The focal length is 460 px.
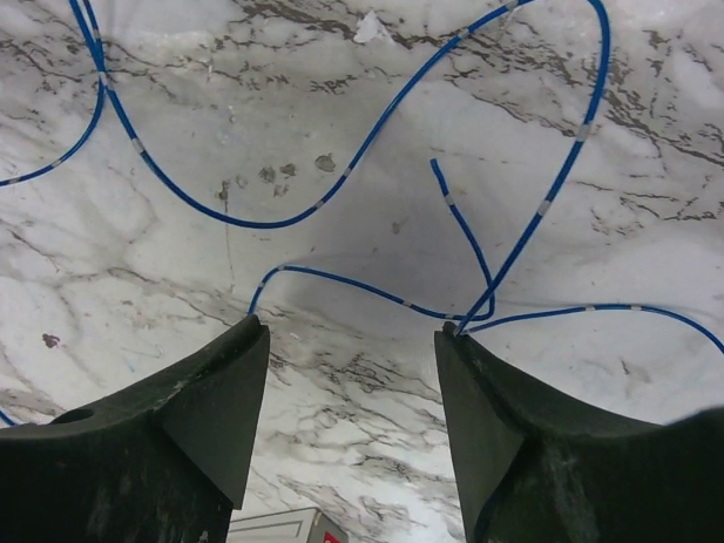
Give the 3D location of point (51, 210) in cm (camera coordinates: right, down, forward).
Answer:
(-11.1, -2.2, 16.3)

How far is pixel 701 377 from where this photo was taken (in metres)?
0.150

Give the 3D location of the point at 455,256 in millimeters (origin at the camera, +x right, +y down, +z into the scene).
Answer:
(29, -5, 143)

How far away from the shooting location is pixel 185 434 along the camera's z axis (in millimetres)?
85

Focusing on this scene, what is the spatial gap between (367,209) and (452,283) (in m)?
0.037

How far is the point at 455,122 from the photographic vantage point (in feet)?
0.401

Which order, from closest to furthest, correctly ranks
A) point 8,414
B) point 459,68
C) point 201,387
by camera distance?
point 201,387 < point 459,68 < point 8,414

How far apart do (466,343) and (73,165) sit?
0.138 m

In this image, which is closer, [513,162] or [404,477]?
[513,162]

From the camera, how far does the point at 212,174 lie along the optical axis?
5.67 inches

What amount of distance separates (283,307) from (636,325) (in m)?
0.119

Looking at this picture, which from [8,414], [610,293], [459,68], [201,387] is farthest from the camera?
[8,414]

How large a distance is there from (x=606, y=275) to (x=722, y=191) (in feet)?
0.118

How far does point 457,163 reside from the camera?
0.420 feet

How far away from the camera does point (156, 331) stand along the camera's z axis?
186 millimetres

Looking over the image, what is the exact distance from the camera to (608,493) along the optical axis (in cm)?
4.8

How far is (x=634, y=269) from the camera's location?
135mm

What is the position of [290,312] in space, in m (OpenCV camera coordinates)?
(-0.026, 0.015, 0.168)

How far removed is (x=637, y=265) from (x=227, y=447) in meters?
0.124

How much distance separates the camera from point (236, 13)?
0.118 metres

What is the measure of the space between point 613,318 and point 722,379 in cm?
4.5

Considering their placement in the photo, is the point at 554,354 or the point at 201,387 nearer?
the point at 201,387
